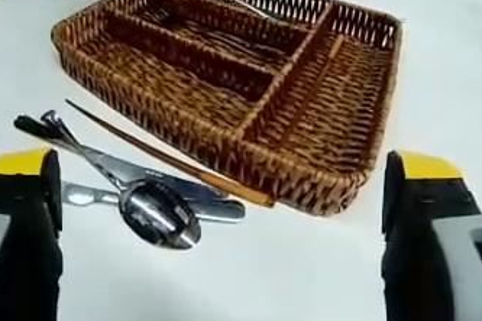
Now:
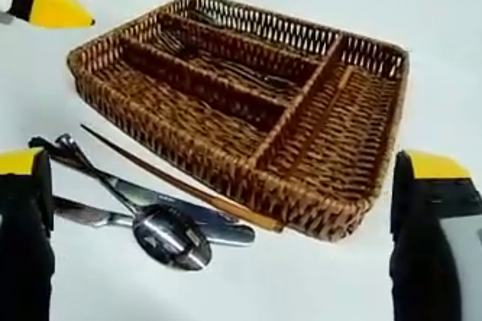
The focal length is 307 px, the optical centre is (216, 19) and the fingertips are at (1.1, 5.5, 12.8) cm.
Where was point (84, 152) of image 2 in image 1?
[69, 128]
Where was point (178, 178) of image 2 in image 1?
[165, 152]
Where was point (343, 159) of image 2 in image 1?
[336, 130]
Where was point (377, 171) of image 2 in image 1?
[371, 143]
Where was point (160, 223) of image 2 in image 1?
[147, 200]
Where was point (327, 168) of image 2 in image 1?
[319, 139]
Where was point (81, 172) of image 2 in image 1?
[66, 149]
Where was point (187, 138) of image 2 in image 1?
[172, 109]
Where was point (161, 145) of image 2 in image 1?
[146, 117]
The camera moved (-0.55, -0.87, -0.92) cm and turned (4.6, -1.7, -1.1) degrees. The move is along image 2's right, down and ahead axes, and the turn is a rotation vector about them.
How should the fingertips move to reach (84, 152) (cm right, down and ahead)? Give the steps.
Same point in image 1: (69, 128)
Lens distortion: too large to triangulate
Depth by eye ≈ 26.6 cm
Right of the camera ≈ -13.3 cm
Down from the camera ≈ 13.4 cm
From the fingertips = (right, down, depth) − fingertips = (-13.3, 13.4, 26.6) − (1.1, 5.5, 12.8) = (-14.4, 7.9, 13.8) cm
Between the fingers? no
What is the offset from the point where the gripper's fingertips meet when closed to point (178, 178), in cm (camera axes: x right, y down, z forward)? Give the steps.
Same point in image 1: (165, 152)
Lens distortion: too large to triangulate
Depth by eye ≈ 24.5 cm
Right of the camera ≈ -3.4 cm
Down from the camera ≈ 14.2 cm
From the fingertips = (right, down, depth) − fingertips = (-3.4, 14.2, 24.5) − (1.1, 5.5, 12.8) = (-4.5, 8.7, 11.7) cm
Between the fingers? no
